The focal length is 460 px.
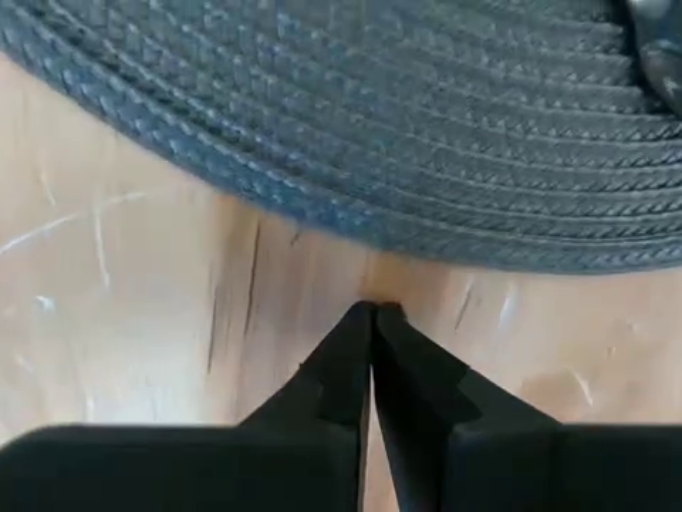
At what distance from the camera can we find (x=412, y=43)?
81 millimetres

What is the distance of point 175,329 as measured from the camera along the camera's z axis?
98 mm

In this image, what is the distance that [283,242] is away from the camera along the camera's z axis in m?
0.094

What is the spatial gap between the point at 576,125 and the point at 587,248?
2.6 centimetres

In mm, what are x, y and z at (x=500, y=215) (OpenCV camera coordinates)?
(32, -8, 94)

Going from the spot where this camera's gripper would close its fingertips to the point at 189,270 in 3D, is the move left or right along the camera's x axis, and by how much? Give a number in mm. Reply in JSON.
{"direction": "left", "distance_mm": 38}

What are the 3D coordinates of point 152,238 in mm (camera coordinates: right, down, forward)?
(-38, -4, 91)

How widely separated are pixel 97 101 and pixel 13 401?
0.236ft

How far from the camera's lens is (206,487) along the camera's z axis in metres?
0.034

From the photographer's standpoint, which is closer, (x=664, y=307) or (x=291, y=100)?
(x=291, y=100)

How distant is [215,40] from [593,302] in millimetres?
96

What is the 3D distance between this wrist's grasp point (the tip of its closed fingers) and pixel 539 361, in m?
0.041

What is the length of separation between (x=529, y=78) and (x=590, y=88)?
0.013 m

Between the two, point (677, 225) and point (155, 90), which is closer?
point (155, 90)

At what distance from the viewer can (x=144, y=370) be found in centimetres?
10.1

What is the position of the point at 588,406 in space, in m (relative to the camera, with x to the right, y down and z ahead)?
(0.062, 0.038, 0.117)

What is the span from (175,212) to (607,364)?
10.6 cm

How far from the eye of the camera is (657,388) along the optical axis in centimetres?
11.7

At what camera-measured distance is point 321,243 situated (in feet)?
0.312

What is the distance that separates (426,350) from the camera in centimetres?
8.2

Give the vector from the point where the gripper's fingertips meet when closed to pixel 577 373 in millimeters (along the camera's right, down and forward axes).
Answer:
(51, 10, 4)

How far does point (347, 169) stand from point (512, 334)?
0.055 metres

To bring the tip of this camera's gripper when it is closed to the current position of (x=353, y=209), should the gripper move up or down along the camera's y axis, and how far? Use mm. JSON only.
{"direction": "up", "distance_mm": 28}

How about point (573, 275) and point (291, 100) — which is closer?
point (291, 100)

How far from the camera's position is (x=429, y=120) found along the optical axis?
0.282ft
